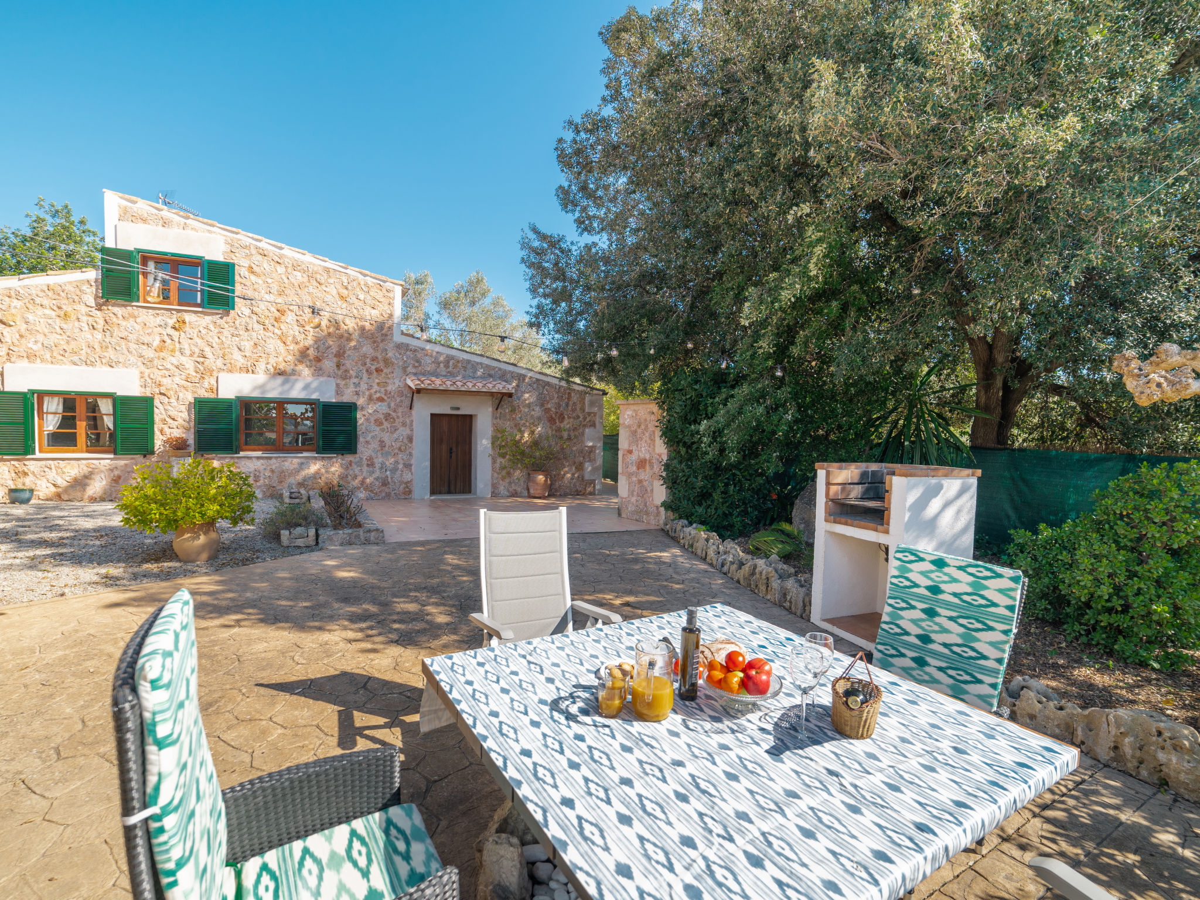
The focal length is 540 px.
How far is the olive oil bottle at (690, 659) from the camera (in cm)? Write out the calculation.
Endpoints: (691, 606), (688, 701)
True size ≈ 26.4 cm
Apparent size = sqrt((691 - 688)^2 + (701 - 606)^2) = 95 px
Distance = focal length * true size / apparent size = 540 * 26.4 / 95 = 150.1 cm
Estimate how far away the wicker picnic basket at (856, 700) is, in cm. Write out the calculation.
Endpoints: (860, 651), (858, 738)
True size ≈ 21.4 cm
Apparent size = sqrt((860 - 858)^2 + (738 - 651)^2) = 87 px
Distance = focal length * true size / apparent size = 540 * 21.4 / 87 = 132.8 cm
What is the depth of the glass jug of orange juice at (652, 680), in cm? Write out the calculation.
Endpoints: (654, 639), (653, 721)
True size ≈ 21.5 cm
Apparent size = sqrt((654 - 653)^2 + (721 - 639)^2) = 82 px
Distance = focal length * true size / apparent size = 540 * 21.5 / 82 = 141.6 cm
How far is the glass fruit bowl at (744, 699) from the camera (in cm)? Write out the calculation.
Endpoints: (700, 691), (782, 686)
True size ≈ 21.7 cm
Apparent size = sqrt((782 - 700)^2 + (691 - 686)^2) = 82 px
Distance = focal length * true size / apparent size = 540 * 21.7 / 82 = 142.9 cm
